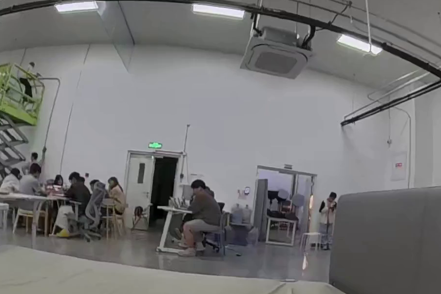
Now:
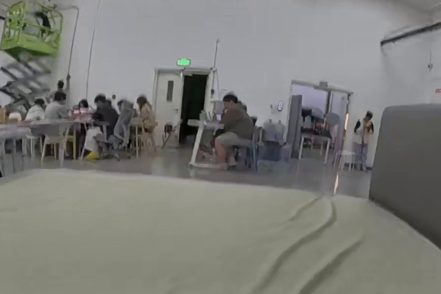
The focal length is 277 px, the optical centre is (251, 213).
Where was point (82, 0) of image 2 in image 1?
[64, 73]
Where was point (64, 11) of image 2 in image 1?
[46, 81]
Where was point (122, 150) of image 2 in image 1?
[92, 231]
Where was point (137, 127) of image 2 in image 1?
[108, 208]
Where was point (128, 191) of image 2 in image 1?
[100, 279]
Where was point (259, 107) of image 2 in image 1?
[227, 192]
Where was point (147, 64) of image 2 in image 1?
[121, 145]
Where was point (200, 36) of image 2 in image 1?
[172, 121]
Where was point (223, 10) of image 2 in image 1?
[195, 96]
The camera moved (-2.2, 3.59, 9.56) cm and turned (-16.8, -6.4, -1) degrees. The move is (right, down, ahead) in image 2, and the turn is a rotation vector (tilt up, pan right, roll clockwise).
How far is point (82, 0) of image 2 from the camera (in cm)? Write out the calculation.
Same point in image 1: (64, 73)
Lens distortion: too large to triangulate
Depth by eye ≈ 524.4 cm
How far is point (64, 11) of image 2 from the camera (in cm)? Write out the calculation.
Same point in image 1: (46, 81)
Lens distortion: too large to triangulate
Depth by eye ≈ 525.4 cm
